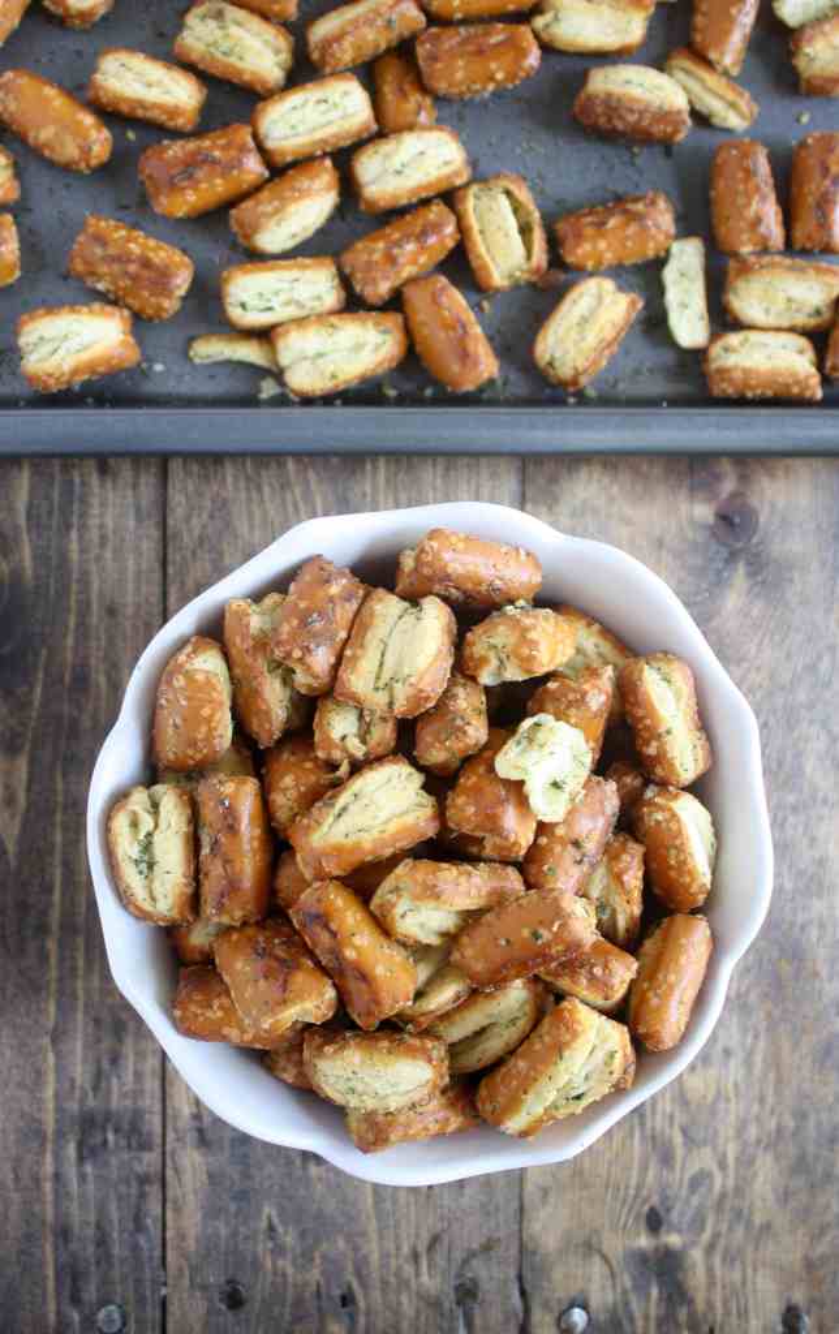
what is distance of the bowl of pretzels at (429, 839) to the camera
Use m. Maybe 0.466 metres.
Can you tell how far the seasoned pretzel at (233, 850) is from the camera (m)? Approximately 0.449 metres.
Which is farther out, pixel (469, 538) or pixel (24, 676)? That's pixel (24, 676).
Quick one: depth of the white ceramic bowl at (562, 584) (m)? 0.481 metres.
